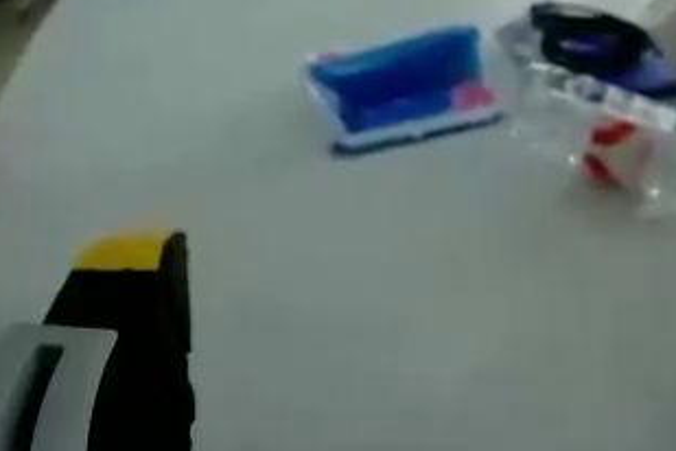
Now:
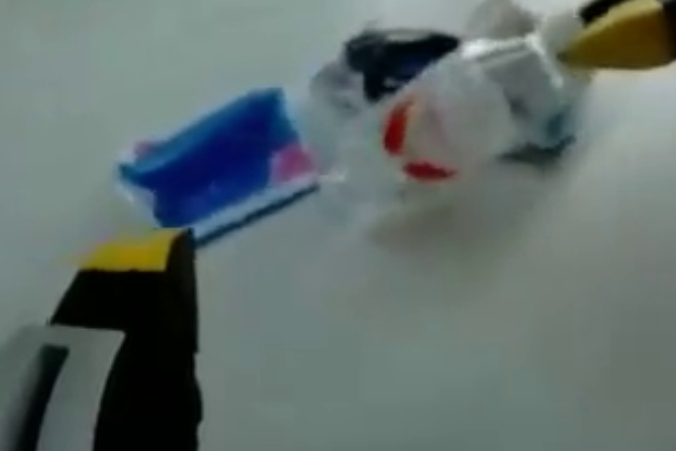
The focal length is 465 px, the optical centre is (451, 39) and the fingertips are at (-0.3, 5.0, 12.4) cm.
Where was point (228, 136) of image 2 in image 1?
[417, 61]
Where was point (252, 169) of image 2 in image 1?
[433, 95]
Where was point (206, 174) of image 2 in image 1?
[391, 90]
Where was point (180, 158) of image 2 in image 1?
[372, 70]
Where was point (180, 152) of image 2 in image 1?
[372, 64]
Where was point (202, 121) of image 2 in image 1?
[393, 43]
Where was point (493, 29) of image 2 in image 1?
[669, 17]
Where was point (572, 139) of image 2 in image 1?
out of view
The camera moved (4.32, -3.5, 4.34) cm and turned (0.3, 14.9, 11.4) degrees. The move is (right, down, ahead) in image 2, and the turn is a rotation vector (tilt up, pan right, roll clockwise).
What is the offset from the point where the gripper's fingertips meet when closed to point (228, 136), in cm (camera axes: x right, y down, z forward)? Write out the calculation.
Same point in image 1: (417, 61)
Lens distortion: too large to triangulate
Depth by eye ≈ 28.2 cm
Right of the camera ≈ -15.0 cm
Down from the camera ≈ 6.5 cm
From the fingertips = (right, down, depth) - fingertips = (-15.0, 6.5, 28.2) - (-0.3, 5.0, 12.4) = (-14.7, 1.5, 15.8) cm
Between the fingers? no
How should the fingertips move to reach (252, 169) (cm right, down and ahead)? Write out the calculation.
Same point in image 1: (433, 95)
Lens distortion: too large to triangulate
Depth by eye ≈ 28.8 cm
Right of the camera ≈ -13.6 cm
Down from the camera ≈ 8.9 cm
From the fingertips = (right, down, depth) - fingertips = (-13.6, 8.9, 28.8) - (-0.3, 5.0, 12.4) = (-13.3, 3.9, 16.4) cm
Between the fingers? no
